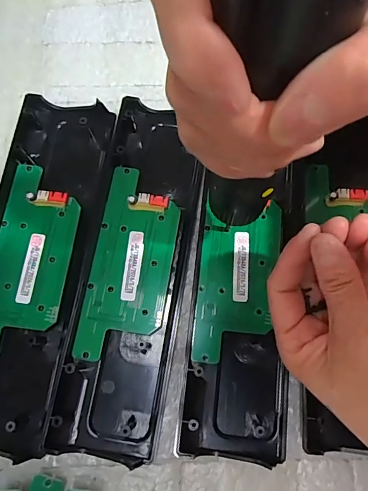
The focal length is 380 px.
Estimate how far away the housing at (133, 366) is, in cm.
26.6
